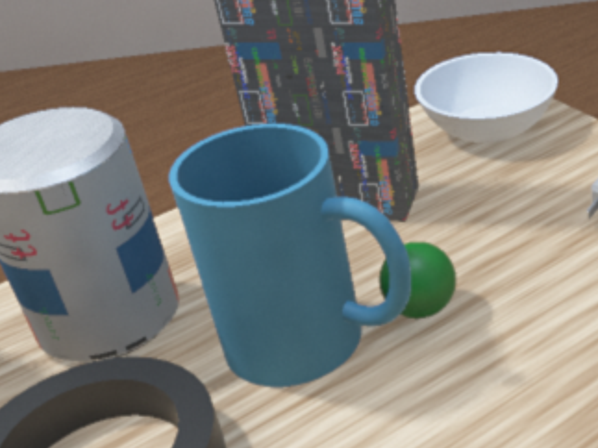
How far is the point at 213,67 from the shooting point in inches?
108.86

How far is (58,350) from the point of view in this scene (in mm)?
503

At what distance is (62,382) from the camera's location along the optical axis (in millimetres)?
462

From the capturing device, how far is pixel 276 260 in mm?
422

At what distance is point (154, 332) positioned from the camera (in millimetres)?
508
